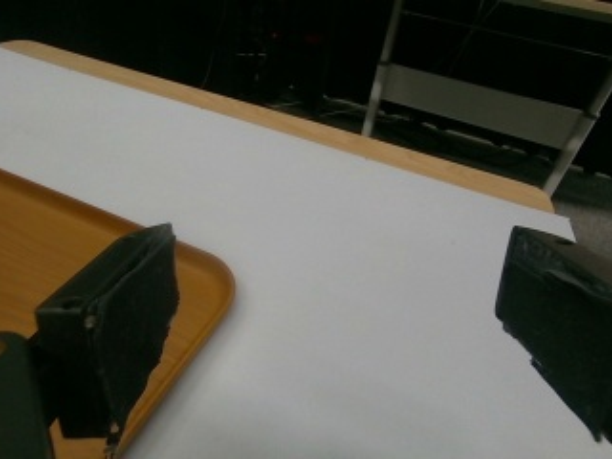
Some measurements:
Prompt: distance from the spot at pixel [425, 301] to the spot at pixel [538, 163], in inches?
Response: 84.1 in

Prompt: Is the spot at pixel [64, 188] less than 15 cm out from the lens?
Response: no

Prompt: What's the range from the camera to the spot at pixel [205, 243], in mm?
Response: 299 mm

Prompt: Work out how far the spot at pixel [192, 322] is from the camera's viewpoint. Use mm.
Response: 241 mm

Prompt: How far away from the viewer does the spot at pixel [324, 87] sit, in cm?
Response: 210.9 cm

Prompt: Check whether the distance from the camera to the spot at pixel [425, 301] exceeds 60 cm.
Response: no

